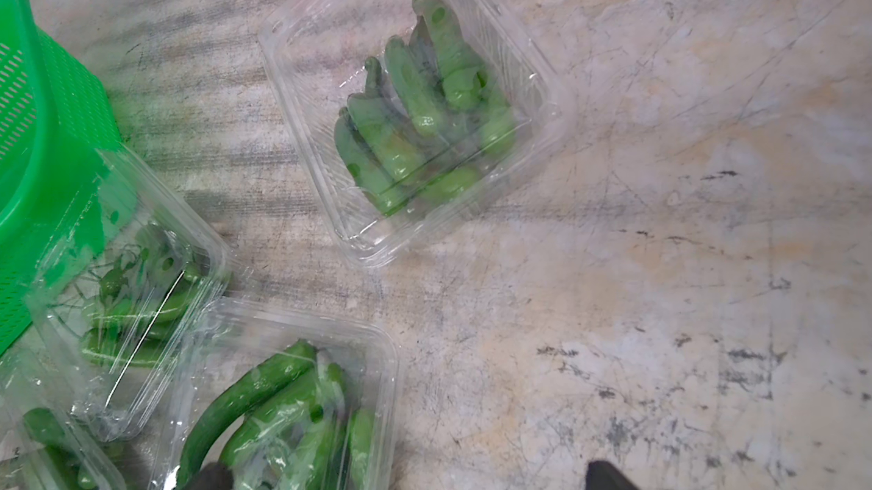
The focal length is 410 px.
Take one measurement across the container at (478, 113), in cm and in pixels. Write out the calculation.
Real size ≈ 17.9 cm
Opposite edges: (298, 152), (507, 5)
Apparent size = √((507 - 298)² + (152 - 5)²) = 256 px
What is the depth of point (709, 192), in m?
0.210
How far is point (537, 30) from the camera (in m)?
0.266
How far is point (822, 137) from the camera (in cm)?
19.7
